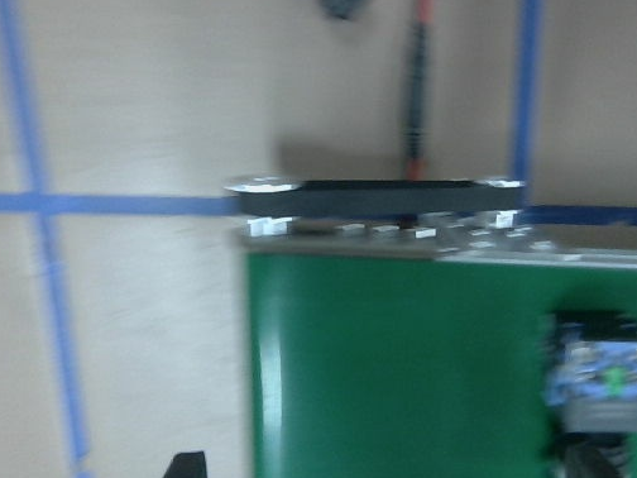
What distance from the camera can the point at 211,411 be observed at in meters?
0.327

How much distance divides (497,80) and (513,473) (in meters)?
0.180

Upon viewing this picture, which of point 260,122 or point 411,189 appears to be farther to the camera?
point 260,122

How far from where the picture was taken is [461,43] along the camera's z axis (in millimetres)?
273

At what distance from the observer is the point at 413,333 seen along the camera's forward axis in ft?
0.773

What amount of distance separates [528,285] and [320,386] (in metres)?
0.094

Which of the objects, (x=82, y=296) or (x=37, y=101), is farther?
(x=82, y=296)

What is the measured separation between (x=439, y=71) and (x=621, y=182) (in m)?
0.108

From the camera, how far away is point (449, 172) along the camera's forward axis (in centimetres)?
28.9

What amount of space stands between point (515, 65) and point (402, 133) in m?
0.061

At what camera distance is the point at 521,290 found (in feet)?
0.756

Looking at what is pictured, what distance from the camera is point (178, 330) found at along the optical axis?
31.4 centimetres

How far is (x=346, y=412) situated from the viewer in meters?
0.245

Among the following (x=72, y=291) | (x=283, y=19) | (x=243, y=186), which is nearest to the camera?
(x=243, y=186)

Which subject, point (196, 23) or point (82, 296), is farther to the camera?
point (82, 296)

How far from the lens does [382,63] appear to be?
0.275 meters

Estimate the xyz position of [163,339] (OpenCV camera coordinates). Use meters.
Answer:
(-0.083, 0.054, 0.316)

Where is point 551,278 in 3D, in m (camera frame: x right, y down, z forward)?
(0.092, 0.016, 0.229)

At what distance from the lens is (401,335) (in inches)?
9.29

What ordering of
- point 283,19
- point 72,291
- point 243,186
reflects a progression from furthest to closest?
point 72,291 > point 283,19 > point 243,186

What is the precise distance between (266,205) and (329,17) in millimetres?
103

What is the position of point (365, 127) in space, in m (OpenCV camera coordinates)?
(0.023, -0.054, 0.284)

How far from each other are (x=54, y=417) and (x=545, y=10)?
33.0 cm
